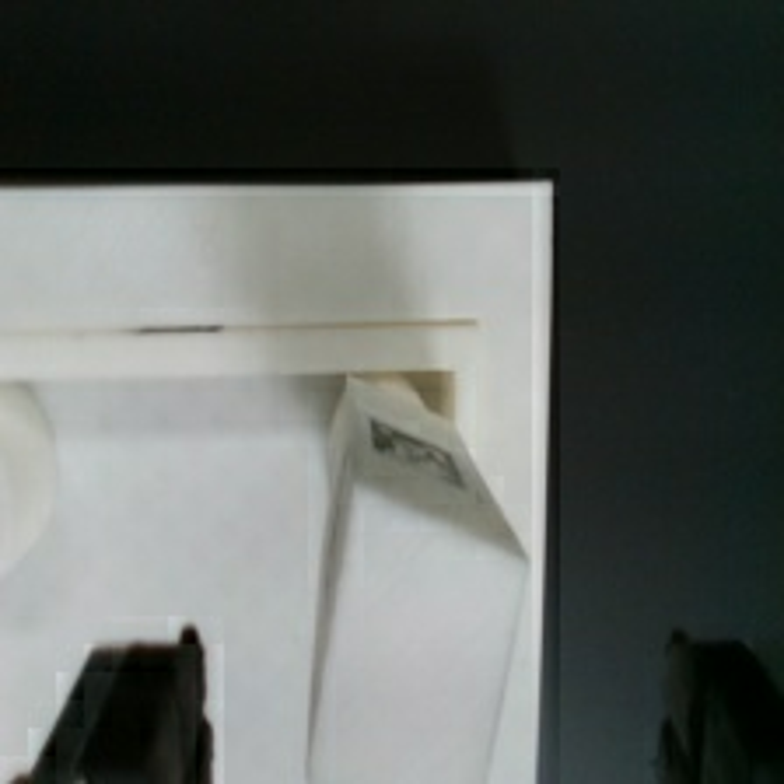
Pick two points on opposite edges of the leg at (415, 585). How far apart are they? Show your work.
True size ≈ 3.2 cm
Edge pixels: (324, 578), (523, 594)
Apparent size = sqrt((523 - 324)^2 + (594 - 578)^2) = 200 px
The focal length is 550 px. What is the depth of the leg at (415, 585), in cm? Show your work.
Distance from the camera = focal length * true size / apparent size = 550 * 3.2 / 200 = 8.8 cm
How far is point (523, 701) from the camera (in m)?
0.16
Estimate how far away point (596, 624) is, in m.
0.20
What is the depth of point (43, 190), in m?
0.13
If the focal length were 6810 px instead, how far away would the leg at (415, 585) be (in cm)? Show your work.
Distance from the camera = focal length * true size / apparent size = 6810 * 3.2 / 200 = 109.0 cm
